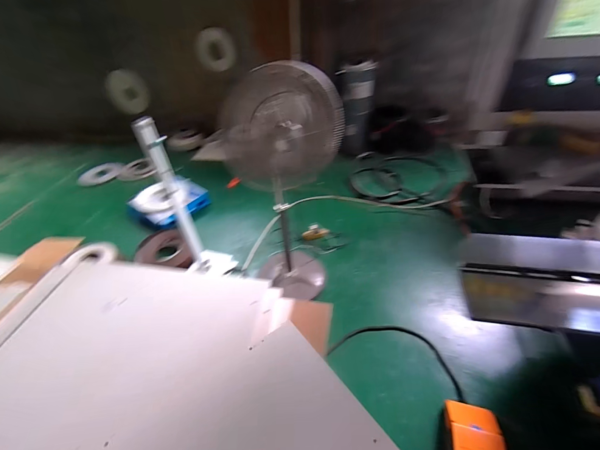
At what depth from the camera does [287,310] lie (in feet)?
2.865

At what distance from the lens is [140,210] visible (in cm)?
232.9

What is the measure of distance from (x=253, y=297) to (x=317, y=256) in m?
1.203

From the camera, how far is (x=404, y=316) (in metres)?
1.726

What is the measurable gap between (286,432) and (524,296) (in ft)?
3.506

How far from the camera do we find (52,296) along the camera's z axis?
0.858 m

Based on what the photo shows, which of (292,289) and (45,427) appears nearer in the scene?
(45,427)

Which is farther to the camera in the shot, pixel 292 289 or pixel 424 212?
pixel 424 212

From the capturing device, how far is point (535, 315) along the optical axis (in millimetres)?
1192

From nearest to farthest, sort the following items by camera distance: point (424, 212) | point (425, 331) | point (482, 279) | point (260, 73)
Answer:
point (260, 73) → point (482, 279) → point (425, 331) → point (424, 212)

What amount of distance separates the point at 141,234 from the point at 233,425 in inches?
78.88

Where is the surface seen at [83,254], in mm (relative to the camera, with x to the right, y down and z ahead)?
(-1249, 171, 1734)

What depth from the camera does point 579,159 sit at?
31.08 inches

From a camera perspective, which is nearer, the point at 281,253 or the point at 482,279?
the point at 482,279

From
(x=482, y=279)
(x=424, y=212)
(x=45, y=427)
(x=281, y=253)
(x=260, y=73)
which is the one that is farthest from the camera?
(x=424, y=212)

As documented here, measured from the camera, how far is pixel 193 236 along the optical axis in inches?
70.31

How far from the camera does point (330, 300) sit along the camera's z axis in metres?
1.822

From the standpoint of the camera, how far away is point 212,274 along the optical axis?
1857 mm

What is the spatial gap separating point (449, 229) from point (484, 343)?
2.724ft

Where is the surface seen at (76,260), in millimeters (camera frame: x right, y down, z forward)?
(-1243, 196, 1670)

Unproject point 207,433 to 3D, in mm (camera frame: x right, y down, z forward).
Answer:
(-214, 483, 694)

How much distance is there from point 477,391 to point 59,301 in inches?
63.21

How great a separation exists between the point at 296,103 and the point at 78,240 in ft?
6.100
